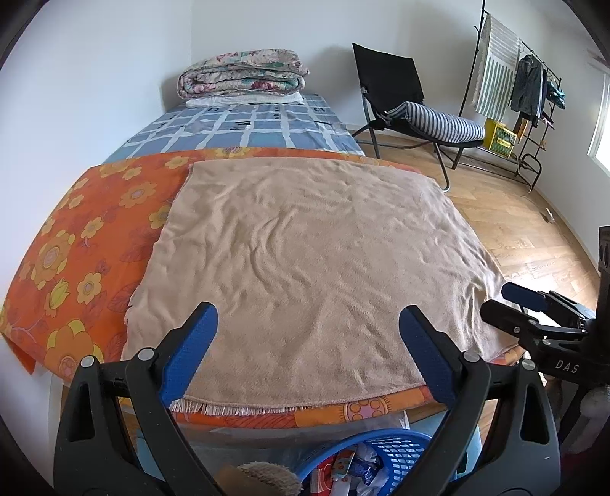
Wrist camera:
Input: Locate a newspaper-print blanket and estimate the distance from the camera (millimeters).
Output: This image doesn't seem to have a newspaper-print blanket in it.
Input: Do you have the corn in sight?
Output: no
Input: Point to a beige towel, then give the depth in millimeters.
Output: column 305, row 260, 343mm
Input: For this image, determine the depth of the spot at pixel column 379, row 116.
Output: 1056mm
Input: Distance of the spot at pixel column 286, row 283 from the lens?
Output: 311mm
